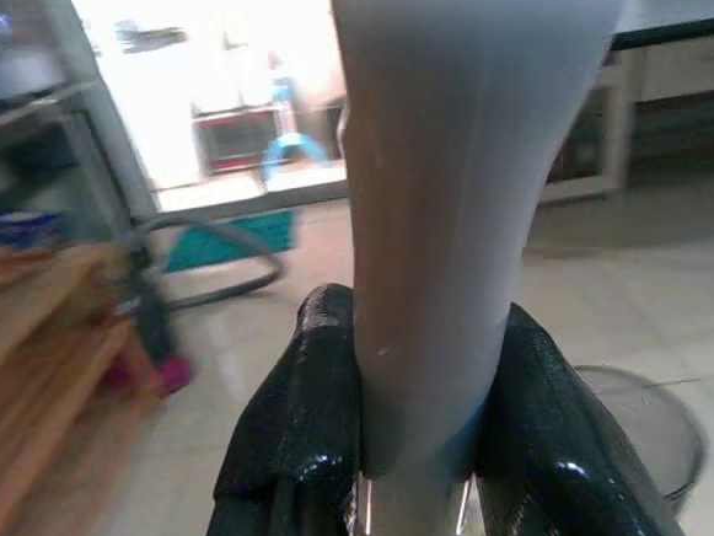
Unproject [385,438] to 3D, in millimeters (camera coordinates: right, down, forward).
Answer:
(4, 23, 68)

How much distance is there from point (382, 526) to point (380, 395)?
3.3 centimetres

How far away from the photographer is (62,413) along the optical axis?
84.6cm

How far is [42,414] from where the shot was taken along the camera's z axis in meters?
0.860

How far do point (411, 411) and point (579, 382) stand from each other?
22 mm

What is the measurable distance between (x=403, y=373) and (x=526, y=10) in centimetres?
4.1

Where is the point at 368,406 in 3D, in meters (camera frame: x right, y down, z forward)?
(0.002, 0.018, 0.067)

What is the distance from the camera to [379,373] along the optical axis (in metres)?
0.062

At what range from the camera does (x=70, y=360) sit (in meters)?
0.945

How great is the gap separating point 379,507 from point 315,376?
3.1cm

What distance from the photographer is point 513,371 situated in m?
0.066

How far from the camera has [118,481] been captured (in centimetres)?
94.4

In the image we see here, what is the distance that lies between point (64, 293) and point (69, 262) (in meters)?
0.065

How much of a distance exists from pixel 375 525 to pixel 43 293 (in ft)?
3.055

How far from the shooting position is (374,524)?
0.274 ft

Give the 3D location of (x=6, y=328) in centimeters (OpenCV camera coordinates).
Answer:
(-54.6, 9.5, 78.9)

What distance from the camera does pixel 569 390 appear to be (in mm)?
62

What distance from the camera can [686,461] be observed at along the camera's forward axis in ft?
1.955
